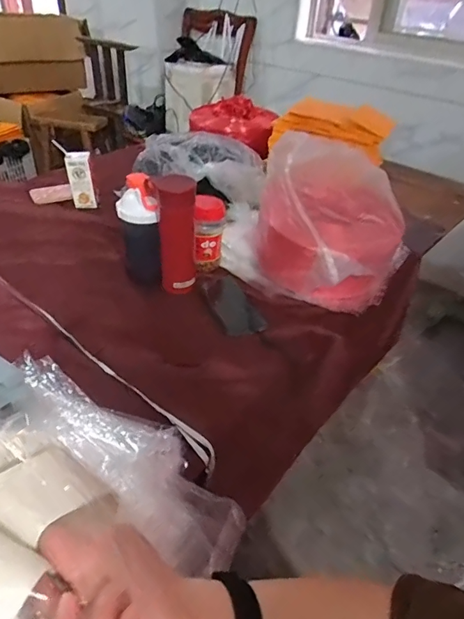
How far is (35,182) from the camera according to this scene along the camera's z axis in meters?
1.27

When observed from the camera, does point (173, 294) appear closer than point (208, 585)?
No

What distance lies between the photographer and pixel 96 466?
487 mm

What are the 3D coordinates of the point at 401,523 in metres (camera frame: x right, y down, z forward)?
(0.487, 0.616, 1.278)

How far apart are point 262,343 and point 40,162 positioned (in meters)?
2.40

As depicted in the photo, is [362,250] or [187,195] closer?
[187,195]

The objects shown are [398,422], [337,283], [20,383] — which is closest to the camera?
[20,383]

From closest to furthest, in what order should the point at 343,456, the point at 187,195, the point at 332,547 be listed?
the point at 187,195 → the point at 332,547 → the point at 343,456

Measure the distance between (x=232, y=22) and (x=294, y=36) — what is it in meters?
0.36

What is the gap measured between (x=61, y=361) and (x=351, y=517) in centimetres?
98.8

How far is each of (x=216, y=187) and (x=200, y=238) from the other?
316 millimetres

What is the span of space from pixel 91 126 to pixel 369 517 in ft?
7.75

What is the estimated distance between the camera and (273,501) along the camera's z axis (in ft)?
4.21

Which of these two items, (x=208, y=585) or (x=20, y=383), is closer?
(x=208, y=585)

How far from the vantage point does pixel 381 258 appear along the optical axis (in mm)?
913

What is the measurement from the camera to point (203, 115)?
4.831ft

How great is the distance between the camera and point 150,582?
31.6 centimetres

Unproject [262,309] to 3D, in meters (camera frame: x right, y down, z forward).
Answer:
(0.063, 0.001, 0.902)

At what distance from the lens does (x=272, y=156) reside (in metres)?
0.88

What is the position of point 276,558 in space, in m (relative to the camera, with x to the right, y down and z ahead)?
(0.116, 0.648, 1.155)

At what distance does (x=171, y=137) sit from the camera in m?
1.23

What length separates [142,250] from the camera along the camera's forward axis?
0.88 meters

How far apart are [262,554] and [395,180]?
1358 millimetres
